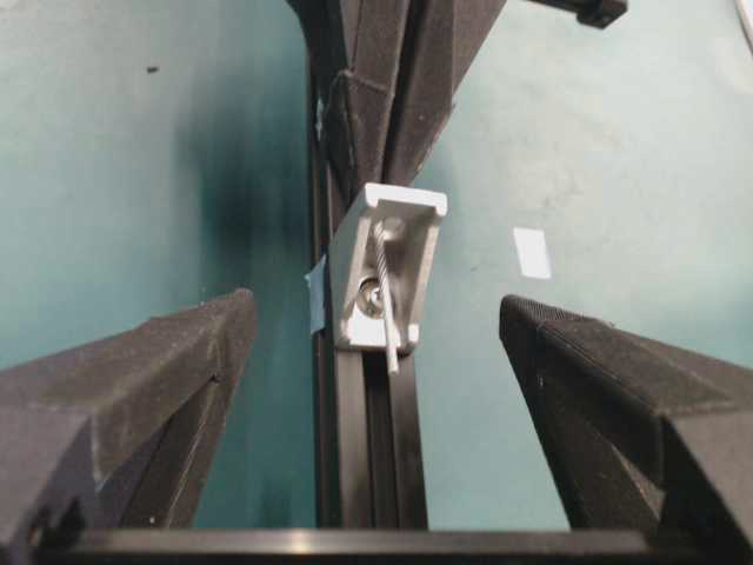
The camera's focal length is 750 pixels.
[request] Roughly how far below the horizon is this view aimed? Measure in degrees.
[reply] 58
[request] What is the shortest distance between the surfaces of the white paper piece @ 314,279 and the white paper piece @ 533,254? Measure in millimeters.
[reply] 77
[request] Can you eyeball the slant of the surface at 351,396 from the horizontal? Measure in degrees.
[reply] 1
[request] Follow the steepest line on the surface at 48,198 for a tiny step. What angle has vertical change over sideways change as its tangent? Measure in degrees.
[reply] 0
